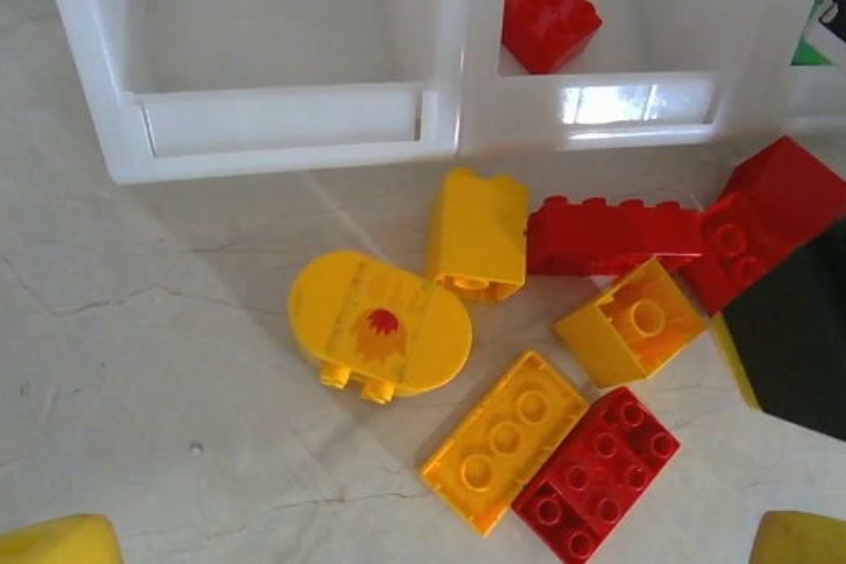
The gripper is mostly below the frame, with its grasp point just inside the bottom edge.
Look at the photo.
Which way to the red lego at (607, 461) from the tool tip, left or right? -> Right.
you're the gripper. is the yellow brick at (500, 445) less than 34 centimeters from your fingertips? -> Yes.
What's the along-axis gap between the gripper tips and the red lego at (607, 461)? -> 11.4 centimeters.
